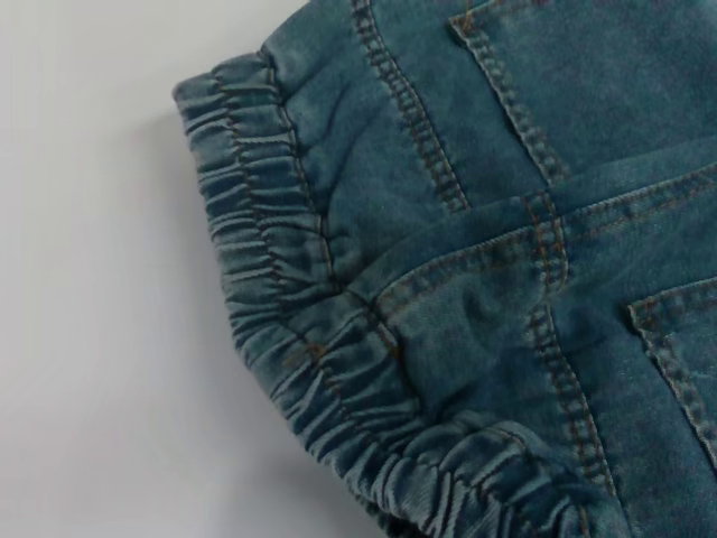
distance from pixel (x=71, y=148) to the puckered waistband @ (x=280, y=291) (inches) = 4.4
less depth (pixel (x=477, y=322) vs pixel (x=553, y=91)) = pixel (x=477, y=322)
pixel (x=165, y=38) depth value (inches) = 12.2
greater camera distance (pixel (x=565, y=77), the puckered waistband @ (x=280, y=291)) = pixel (x=565, y=77)
depth of pixel (x=49, y=401) (inches) = 10.0
distance from pixel (x=565, y=77) to pixel (x=165, y=38) (inches) = 7.0
lens-to-pixel (x=457, y=154) distance (inches) = 11.2
